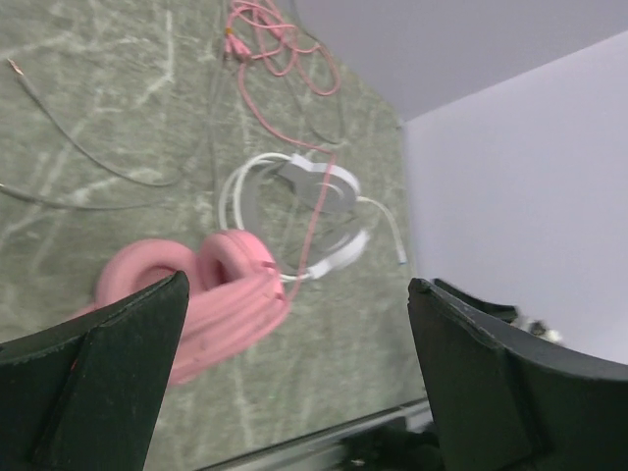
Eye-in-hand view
viewer distance to point (241, 80): 57 centimetres
closer to camera (point (518, 58) vs point (432, 359)): point (432, 359)
estimated 3D distance, point (475, 143) to point (241, 80): 63 centimetres
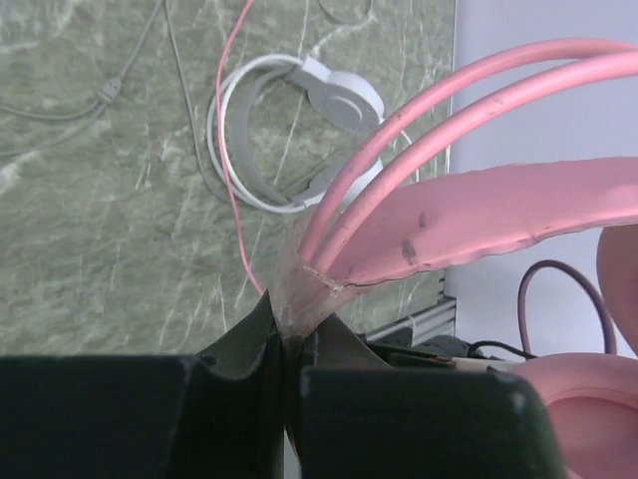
viewer distance to point (169, 258): 42 centimetres
closer to camera (point (502, 38) vs point (302, 156)): point (302, 156)
estimated 3D distance, point (502, 38) to point (167, 295): 79 centimetres
